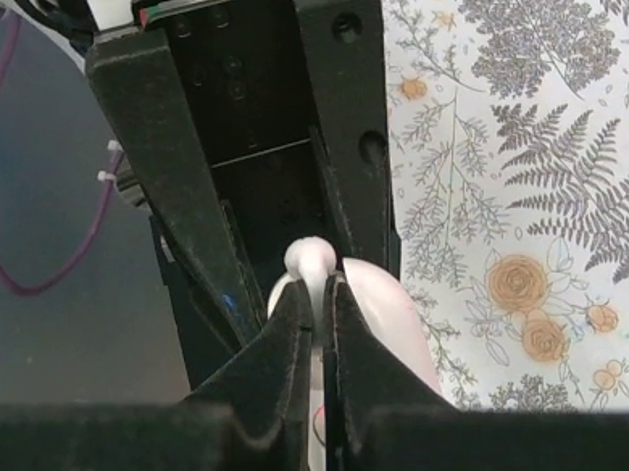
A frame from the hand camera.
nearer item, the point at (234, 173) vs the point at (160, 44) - the point at (160, 44)
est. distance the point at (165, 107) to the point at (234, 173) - 1.7 inches
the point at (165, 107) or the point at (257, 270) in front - the point at (165, 107)
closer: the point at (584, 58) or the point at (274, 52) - the point at (274, 52)
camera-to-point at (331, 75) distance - 6.4 inches
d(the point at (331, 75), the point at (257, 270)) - 3.3 inches
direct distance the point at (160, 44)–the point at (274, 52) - 1.3 inches
